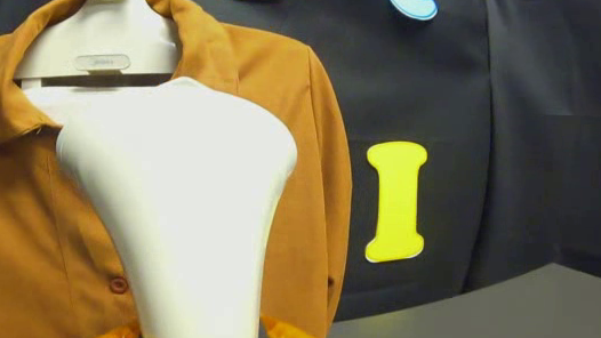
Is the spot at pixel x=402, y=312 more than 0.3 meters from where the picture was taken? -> yes
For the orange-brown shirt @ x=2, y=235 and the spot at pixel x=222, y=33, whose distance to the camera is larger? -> the spot at pixel x=222, y=33
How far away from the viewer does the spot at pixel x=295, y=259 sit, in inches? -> 11.7 inches
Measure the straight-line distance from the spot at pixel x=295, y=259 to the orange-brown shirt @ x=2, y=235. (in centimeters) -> 24.0 centimeters
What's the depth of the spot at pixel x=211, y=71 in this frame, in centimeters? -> 27.8 centimeters
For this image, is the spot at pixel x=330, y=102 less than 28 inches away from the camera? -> yes
